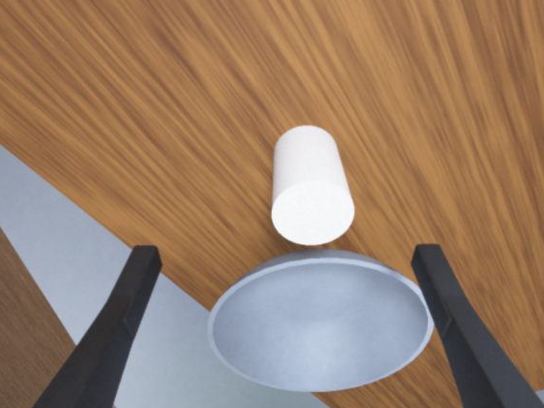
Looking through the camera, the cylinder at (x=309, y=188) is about 119 mm away.
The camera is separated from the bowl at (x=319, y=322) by 231 mm.
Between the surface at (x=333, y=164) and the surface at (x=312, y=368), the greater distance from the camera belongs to the surface at (x=312, y=368).
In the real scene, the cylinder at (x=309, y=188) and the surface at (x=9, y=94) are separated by 132 mm, point to point.
